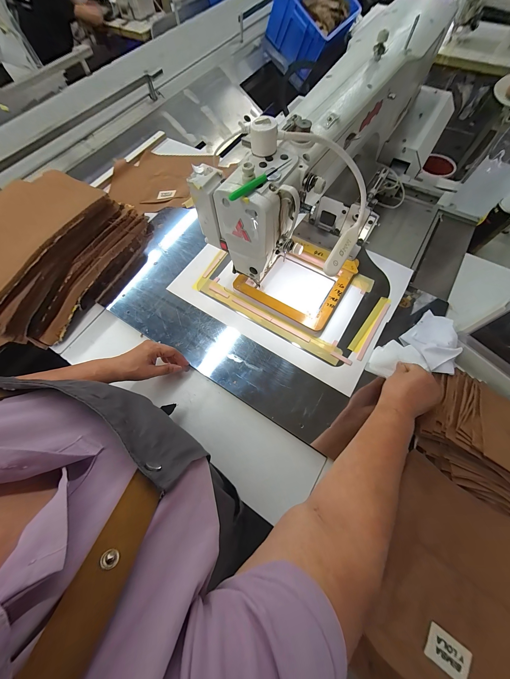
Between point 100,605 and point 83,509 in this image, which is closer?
point 100,605

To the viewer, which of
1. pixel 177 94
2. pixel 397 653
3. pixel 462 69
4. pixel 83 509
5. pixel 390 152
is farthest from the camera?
pixel 462 69

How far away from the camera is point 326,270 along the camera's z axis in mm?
373

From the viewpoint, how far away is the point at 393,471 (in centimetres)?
28.8

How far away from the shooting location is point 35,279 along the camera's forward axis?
1.566 ft

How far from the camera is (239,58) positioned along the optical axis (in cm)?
120.9

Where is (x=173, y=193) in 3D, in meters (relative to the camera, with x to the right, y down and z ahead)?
(-0.267, -0.480, 0.721)

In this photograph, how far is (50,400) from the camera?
8.68 inches

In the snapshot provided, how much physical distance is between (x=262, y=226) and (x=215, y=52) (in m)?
1.587

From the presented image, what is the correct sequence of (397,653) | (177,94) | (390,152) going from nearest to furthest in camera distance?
(397,653) → (390,152) → (177,94)

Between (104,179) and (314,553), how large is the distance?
3.662ft

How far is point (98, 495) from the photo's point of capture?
0.582 feet

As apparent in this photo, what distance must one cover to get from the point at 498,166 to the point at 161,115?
4.239ft

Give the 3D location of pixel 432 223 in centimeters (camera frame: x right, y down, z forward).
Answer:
(49.8, -32.6, 61.6)

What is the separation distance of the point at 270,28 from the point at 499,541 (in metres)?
2.240

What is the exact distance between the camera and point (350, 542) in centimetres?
21.6

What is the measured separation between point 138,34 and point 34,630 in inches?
107.81

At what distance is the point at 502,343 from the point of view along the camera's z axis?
419 millimetres

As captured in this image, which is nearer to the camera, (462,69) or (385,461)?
(385,461)

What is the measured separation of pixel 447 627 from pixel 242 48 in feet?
7.320

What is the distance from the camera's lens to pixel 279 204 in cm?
32.7

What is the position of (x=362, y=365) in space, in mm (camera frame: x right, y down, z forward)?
(234, 56, 476)

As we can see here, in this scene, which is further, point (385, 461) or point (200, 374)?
point (200, 374)
